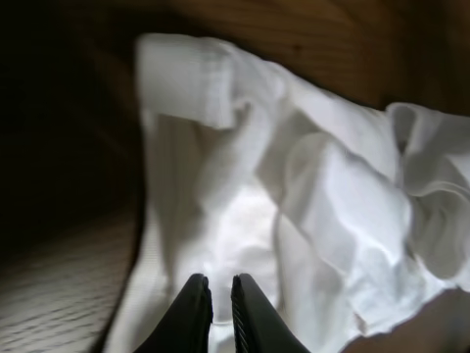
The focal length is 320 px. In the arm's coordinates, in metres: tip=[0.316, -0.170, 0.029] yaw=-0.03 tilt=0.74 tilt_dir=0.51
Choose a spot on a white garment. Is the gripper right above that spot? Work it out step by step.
White garment: at (281, 187)
Where the gripper would land: (171, 260)
Gap right in the image ≈ 0.050 m
Gap up in the image ≈ 0.025 m
Image right, in the arm's axes = (cos(yaw), sin(yaw)) = (cos(-0.03), sin(-0.03)) = (1.000, -0.030)
Image up, in the arm's axes = (-sin(yaw), cos(yaw)) = (0.030, 1.000)
Move = gap right × image right + gap up × image up = 0.050 × (1.000, -0.030) + 0.025 × (0.030, 1.000) = (0.051, 0.024) m
New position = tip + move = (0.316, -0.170) + (0.051, 0.024) = (0.367, -0.146) m
Distance to move = √(0.051² + 0.024²) = 0.056 m
Lined up (within 0.02 m)? 0.056 ≥ 0.02, so no
